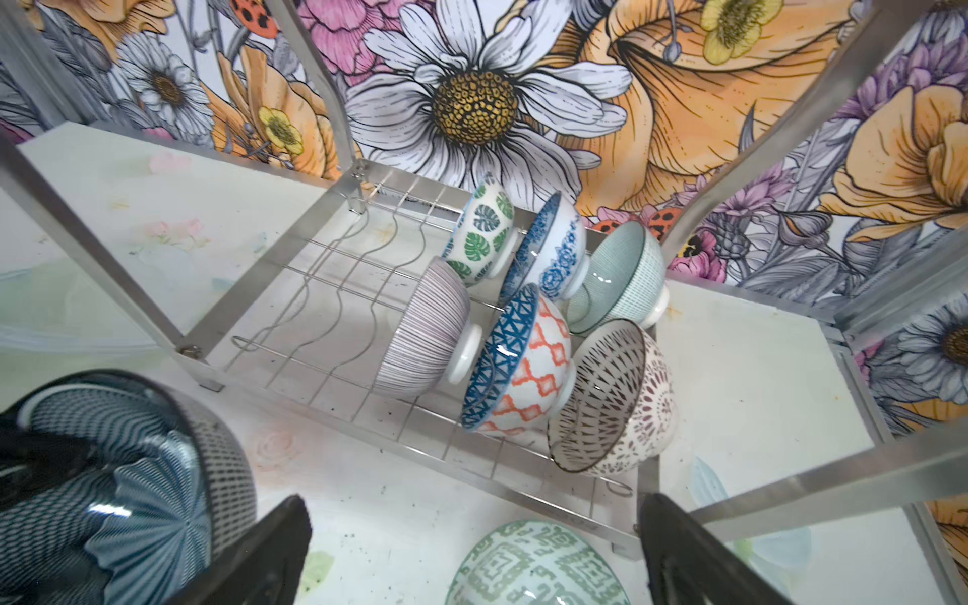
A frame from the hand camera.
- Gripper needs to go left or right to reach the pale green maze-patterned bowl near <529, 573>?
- right
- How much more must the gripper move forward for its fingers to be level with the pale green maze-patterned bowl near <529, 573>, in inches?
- 3.1 inches
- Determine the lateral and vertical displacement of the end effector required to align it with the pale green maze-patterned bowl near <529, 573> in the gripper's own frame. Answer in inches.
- right: 1.6 inches, down: 6.9 inches
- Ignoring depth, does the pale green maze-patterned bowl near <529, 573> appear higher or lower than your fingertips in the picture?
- lower
